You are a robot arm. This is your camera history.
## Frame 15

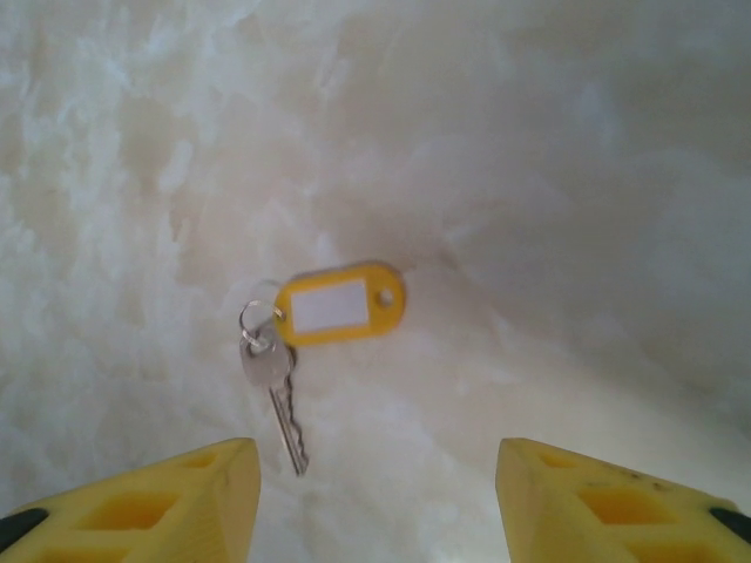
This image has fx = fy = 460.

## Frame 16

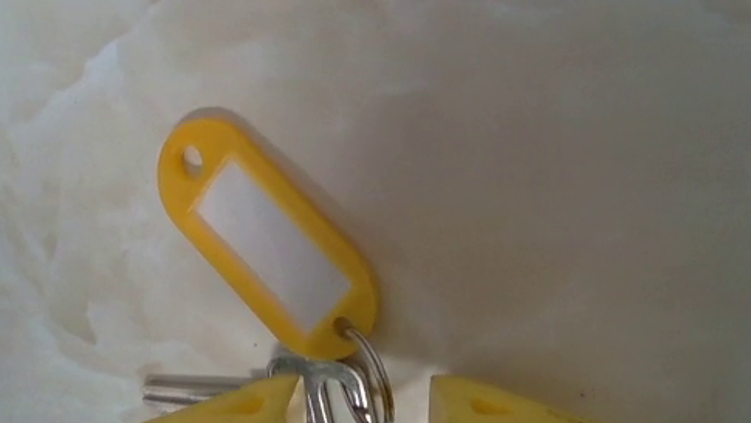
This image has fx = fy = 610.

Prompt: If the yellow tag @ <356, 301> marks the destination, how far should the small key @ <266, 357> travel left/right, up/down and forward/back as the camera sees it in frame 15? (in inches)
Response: 1.3 inches right, 0.8 inches up, 0.8 inches back

